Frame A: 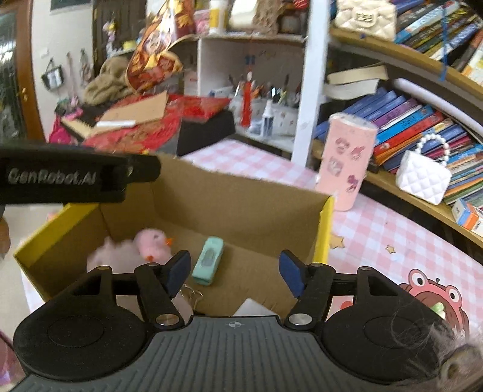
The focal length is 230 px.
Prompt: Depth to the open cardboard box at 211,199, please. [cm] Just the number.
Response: 27.6

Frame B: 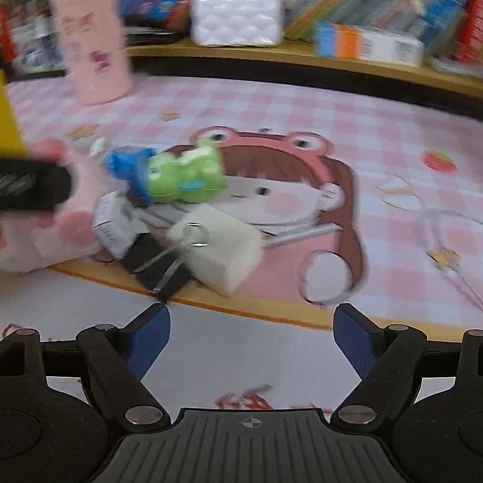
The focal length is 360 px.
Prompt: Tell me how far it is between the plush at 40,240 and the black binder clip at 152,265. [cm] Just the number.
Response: 7.8

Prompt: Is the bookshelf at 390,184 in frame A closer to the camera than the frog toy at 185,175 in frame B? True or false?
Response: False.

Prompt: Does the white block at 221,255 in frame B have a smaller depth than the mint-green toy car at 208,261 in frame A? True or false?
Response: True.

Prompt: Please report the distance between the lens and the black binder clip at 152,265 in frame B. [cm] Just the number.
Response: 21.2

